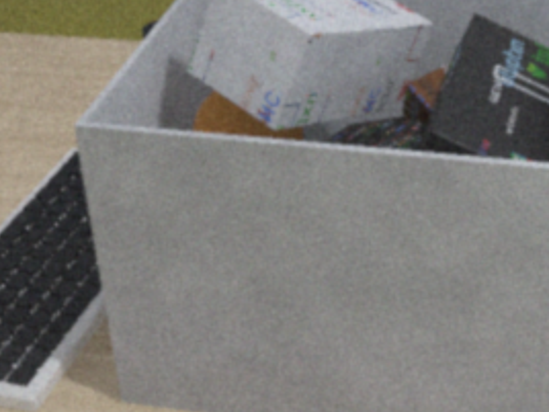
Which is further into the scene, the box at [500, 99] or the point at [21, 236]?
The point at [21, 236] is more distant.

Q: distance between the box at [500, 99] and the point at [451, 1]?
About 0.160 m, straight-line.

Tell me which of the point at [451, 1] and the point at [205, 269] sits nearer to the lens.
The point at [205, 269] is closer.

